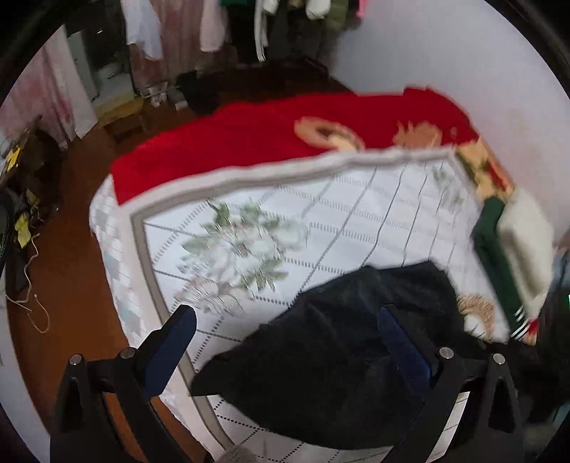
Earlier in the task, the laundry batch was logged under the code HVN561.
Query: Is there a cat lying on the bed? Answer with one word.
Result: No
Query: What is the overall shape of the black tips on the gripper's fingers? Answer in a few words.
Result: Flat with rounded ends
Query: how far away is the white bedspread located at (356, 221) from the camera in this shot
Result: Roughly 35.4 cm.
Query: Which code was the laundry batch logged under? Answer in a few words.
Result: HVN561
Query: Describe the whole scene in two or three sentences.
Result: A gripper is reaching over a bed in a bedroom, with a crumpled dark cloth lying in front of it. The bed has a white cover with a floral pattern, and a red blanket is at the far side. Clothes hang in the background, and a brown floor is visible to the left.
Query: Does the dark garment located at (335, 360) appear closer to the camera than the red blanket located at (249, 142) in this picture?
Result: Yep.
